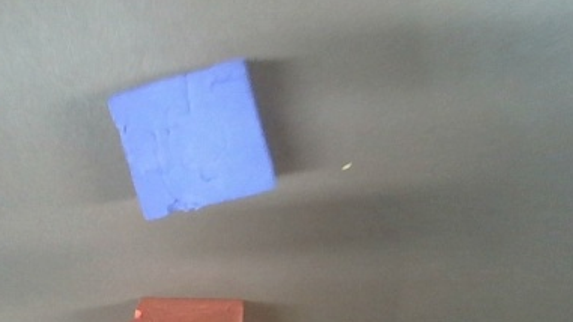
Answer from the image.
Prompt: how wide would u say the block at pixel (x=193, y=137) is
Response: 0.061 m

Prompt: At what distance from the camera does the block at pixel (x=193, y=137) appear?
Response: 0.257 m

